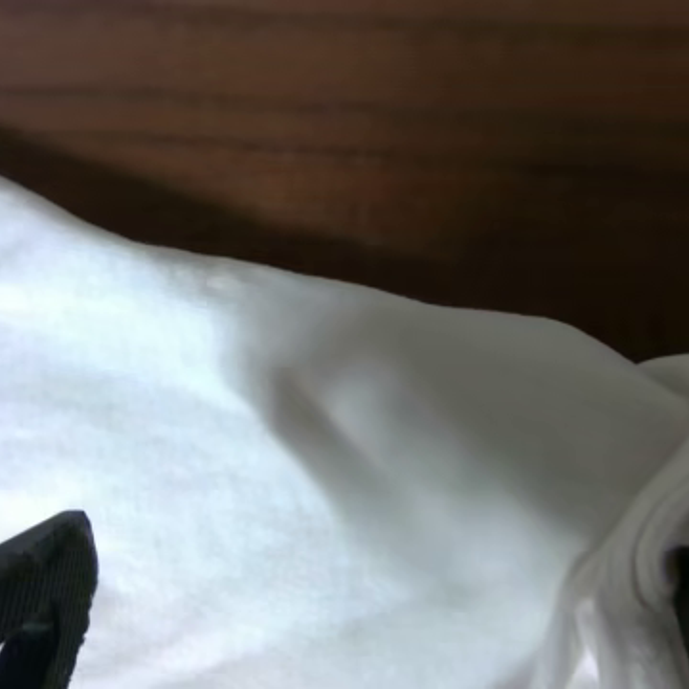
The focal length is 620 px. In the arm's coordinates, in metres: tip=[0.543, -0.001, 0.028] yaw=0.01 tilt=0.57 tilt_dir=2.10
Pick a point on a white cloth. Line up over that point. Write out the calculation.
White cloth: at (393, 481)
Going straight down, the gripper lands at: (421, 534)
Error right in the image ≈ -0.005 m
Error up in the image ≈ 0.009 m
Image right, in the arm's axes = (cos(yaw), sin(yaw)) = (cos(0.01), sin(0.01)) = (1.000, 0.010)
Image up, in the arm's axes = (-sin(yaw), cos(yaw)) = (-0.010, 1.000)
Move = error right × image right + error up × image up = -0.005 × (1.000, 0.010) + 0.009 × (-0.010, 1.000) = (-0.005, 0.009) m
Target = tip + move = (0.543, -0.001) + (-0.005, 0.009) = (0.538, 0.008) m
Length of the move = √((-0.005)² + 0.009²) = 0.010 m
Lined up to begin with (within 0.02 m)? 0.010 < 0.02, so yes
